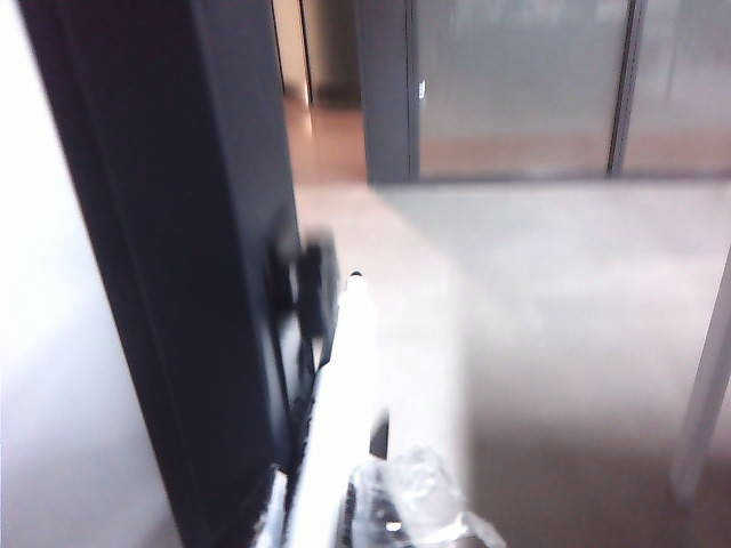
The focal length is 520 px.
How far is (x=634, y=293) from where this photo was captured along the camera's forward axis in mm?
1730

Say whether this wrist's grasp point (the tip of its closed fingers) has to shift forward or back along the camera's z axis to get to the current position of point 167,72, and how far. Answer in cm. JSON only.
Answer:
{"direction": "back", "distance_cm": 2.3}

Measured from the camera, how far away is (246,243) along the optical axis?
0.276ft

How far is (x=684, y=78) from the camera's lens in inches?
93.41

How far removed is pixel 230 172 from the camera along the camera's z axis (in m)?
0.079

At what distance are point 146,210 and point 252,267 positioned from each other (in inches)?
0.75

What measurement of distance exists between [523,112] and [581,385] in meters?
1.622

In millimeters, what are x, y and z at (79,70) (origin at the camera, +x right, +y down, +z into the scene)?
(-43, -30, 77)

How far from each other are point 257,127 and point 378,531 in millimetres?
68

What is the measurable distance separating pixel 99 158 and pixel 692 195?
9.493 feet

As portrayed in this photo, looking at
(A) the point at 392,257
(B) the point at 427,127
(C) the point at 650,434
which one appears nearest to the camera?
(C) the point at 650,434

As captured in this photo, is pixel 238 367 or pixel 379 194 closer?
pixel 238 367

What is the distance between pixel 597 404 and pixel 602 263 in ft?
2.636

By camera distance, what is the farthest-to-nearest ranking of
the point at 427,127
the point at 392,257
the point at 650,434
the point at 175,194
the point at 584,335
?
the point at 427,127
the point at 392,257
the point at 584,335
the point at 650,434
the point at 175,194

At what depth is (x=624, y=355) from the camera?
144.7cm

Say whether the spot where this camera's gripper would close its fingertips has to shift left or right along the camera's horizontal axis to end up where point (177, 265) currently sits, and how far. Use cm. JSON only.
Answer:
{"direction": "left", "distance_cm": 2.4}

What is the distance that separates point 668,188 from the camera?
258.4 cm

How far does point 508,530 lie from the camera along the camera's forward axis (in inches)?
39.20

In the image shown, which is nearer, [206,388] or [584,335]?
[206,388]

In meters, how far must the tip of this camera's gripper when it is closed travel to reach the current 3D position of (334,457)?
0.004

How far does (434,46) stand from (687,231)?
4.526 feet

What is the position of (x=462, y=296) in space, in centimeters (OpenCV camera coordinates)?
(30.9, 8.2, 178.0)

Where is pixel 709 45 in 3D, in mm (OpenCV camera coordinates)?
(1493, -1005, 2292)

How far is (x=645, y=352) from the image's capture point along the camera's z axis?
145.2 centimetres

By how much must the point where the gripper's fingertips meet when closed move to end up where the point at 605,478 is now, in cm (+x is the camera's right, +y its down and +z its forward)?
(49.6, 39.4, 99.3)

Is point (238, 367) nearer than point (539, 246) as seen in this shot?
Yes

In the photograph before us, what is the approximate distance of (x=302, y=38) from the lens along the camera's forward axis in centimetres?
310.3
